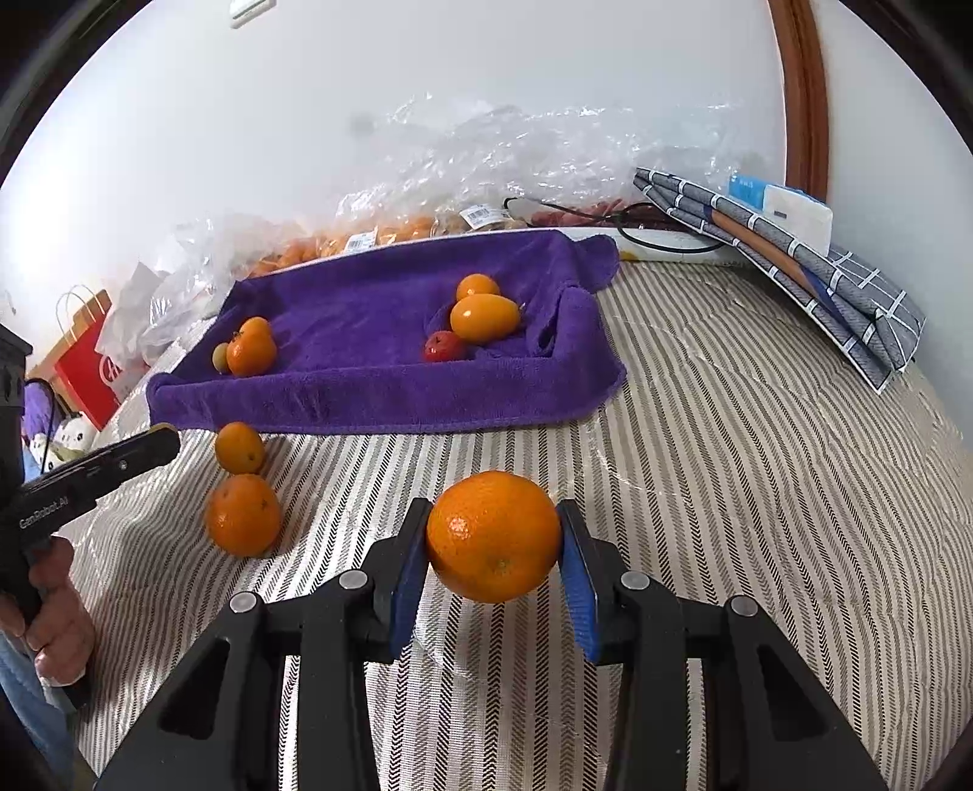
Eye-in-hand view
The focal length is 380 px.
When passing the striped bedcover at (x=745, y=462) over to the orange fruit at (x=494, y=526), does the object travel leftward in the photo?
yes
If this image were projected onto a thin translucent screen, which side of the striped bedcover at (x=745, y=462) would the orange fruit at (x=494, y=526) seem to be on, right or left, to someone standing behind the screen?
right
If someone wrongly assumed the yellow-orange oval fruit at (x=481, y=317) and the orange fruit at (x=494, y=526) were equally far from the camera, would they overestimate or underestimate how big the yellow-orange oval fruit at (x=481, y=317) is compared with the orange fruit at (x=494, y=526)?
underestimate
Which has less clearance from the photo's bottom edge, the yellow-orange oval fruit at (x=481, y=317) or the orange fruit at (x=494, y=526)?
the orange fruit
